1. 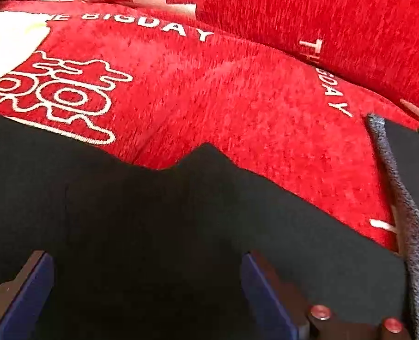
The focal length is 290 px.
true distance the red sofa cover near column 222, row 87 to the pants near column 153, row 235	21 centimetres
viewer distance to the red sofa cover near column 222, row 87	32 centimetres
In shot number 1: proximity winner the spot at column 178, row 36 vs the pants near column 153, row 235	the pants near column 153, row 235
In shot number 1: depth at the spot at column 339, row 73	39 centimetres
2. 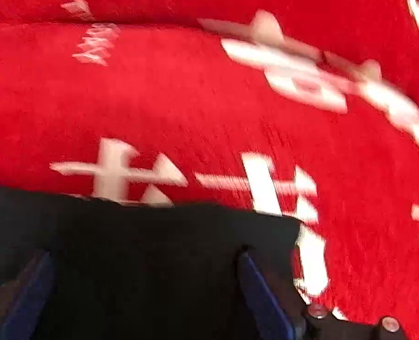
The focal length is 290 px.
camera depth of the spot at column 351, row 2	30 centimetres
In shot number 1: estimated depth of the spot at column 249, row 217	17 centimetres
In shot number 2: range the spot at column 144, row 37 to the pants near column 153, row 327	32 centimetres
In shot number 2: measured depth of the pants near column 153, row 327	11 centimetres
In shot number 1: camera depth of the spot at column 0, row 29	28 centimetres
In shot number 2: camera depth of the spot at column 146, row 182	18 centimetres
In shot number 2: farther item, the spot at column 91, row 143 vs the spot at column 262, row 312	the spot at column 91, row 143
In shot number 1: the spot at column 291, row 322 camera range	7 centimetres
